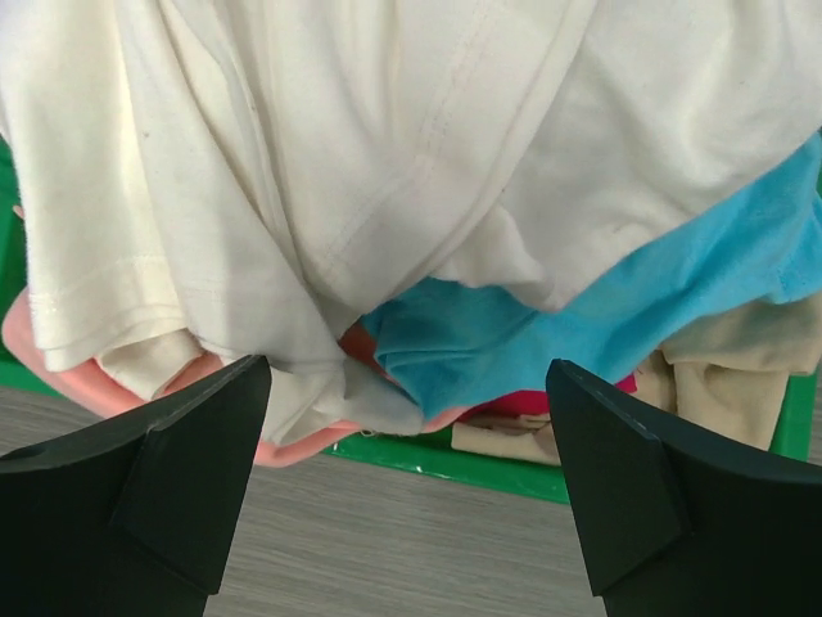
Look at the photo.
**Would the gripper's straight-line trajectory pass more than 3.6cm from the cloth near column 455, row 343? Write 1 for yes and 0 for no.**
0

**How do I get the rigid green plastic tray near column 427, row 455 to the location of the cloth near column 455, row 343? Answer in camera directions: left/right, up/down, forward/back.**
Right: 0.8cm / up: 4.8cm / back: 3.6cm

